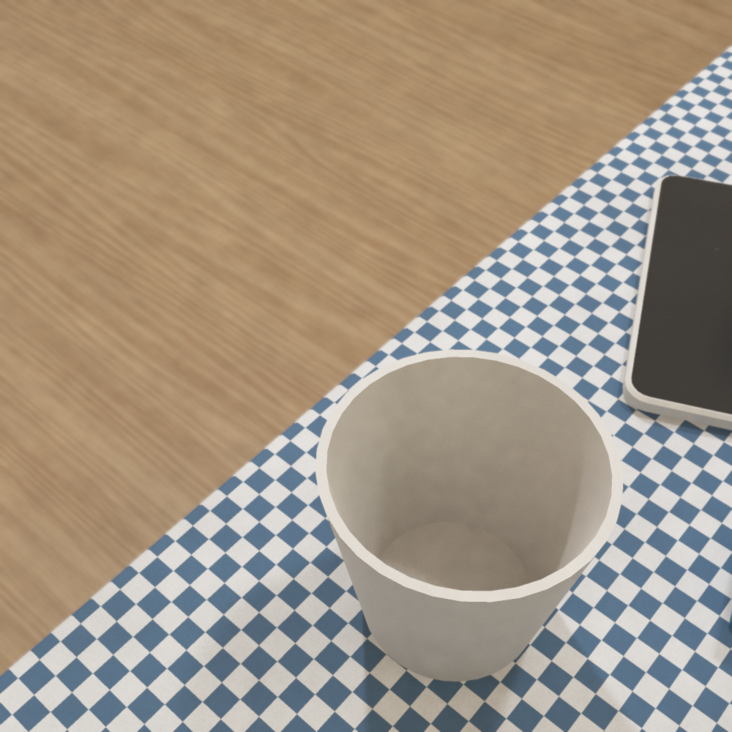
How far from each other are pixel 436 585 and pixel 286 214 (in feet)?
4.886

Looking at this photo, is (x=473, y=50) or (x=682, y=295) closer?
(x=682, y=295)

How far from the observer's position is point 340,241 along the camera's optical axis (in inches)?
67.94

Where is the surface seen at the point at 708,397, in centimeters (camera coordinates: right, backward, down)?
(13.3, -38.4, 1.2)

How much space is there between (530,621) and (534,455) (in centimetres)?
5.8

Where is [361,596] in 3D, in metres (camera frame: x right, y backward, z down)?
(-0.001, -0.295, 0.069)

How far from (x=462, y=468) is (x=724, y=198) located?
0.217m

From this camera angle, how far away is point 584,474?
0.295 meters

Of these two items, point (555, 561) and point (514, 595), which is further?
point (555, 561)

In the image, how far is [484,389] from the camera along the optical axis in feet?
1.021

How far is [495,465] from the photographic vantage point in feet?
1.080

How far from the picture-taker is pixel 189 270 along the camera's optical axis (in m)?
1.678

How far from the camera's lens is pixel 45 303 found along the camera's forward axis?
1626 mm

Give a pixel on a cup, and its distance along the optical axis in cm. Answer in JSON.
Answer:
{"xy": [465, 504], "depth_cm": 34.5}

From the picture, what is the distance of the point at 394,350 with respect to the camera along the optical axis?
1.347ft

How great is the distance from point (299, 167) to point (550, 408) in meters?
1.615

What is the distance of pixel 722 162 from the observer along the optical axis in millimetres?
494

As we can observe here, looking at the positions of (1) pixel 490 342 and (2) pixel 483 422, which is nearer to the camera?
(2) pixel 483 422
